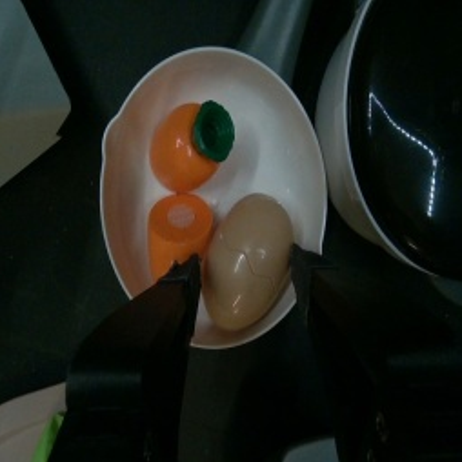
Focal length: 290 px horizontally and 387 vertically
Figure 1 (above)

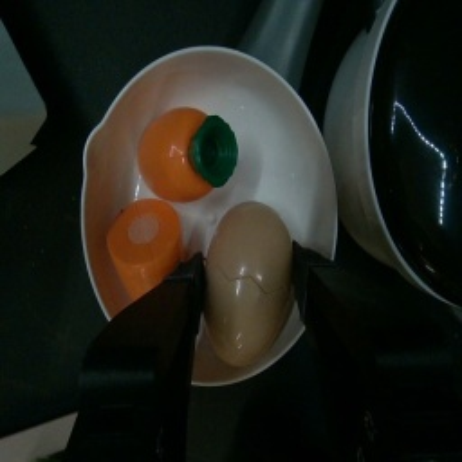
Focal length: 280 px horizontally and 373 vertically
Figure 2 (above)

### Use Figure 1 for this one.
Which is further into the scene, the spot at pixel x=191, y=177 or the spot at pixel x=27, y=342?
The spot at pixel x=27, y=342.

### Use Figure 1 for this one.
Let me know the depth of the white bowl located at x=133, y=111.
5.5 in.

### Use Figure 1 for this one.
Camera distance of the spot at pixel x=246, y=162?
6.6 in.

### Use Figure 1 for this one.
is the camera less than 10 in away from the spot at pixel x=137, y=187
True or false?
True.

